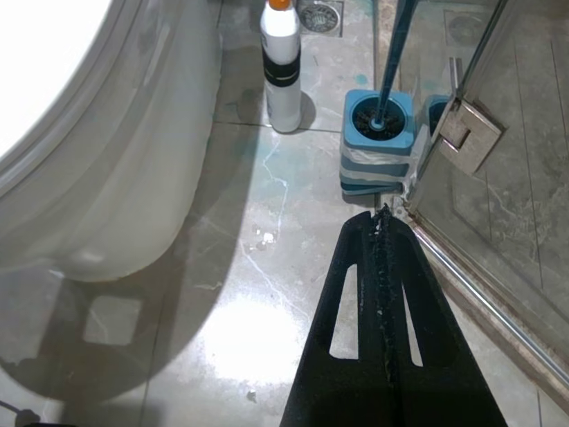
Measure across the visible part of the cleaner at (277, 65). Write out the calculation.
Real span ≈ 5.4 cm
Opposite edges: (264, 66), (300, 65)
Span in the image = √((300 − 264)² + (66 − 65)²) = 36 px
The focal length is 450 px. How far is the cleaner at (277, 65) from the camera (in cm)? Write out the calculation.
Depth = focal length × real span ÷ span in the image = 450 × 5.4 ÷ 36 = 67.5 cm
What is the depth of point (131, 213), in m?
0.60
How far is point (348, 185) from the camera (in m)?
0.72
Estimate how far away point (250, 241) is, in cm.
74.5
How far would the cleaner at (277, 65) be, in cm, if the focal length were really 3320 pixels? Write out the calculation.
Depth = focal length × real span ÷ span in the image = 3320 × 5.4 ÷ 36 = 498.0 cm
